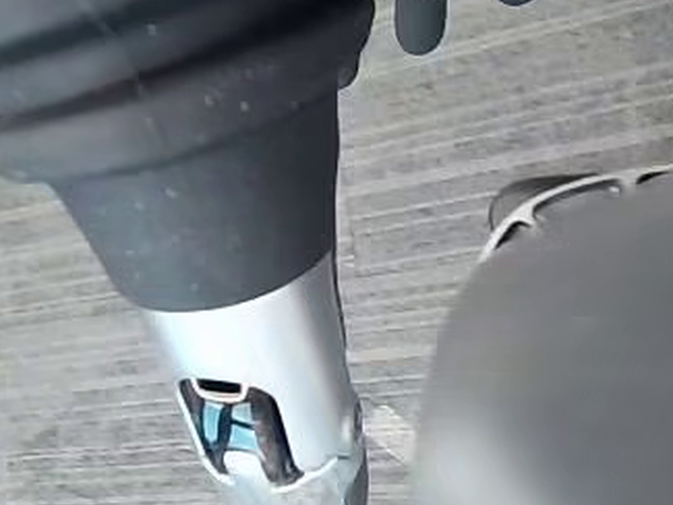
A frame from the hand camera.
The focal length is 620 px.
- pixel 193,491 vs pixel 502,394 nearer: pixel 502,394
- pixel 73,446 vs pixel 309,56 nearer: pixel 309,56
- pixel 245,429 vs pixel 34,305 nearer: pixel 245,429
- pixel 56,323 distance to camera (millimetres): 631
